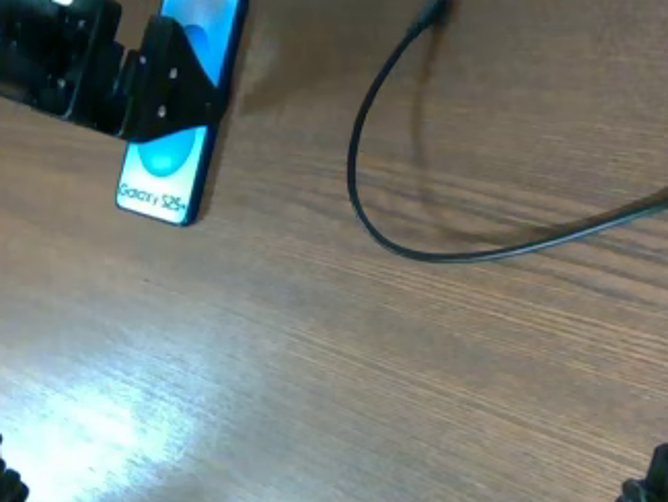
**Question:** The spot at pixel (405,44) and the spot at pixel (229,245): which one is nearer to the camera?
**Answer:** spot at pixel (405,44)

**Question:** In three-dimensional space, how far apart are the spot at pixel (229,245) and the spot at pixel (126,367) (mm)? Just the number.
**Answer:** 117

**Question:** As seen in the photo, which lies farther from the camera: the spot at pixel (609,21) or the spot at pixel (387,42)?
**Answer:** spot at pixel (387,42)

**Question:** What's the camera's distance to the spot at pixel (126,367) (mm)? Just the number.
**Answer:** 451

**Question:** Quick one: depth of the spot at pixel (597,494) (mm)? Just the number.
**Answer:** 291

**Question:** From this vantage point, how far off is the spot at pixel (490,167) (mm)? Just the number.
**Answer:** 329

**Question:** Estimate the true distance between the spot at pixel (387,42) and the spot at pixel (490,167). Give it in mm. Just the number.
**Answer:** 96

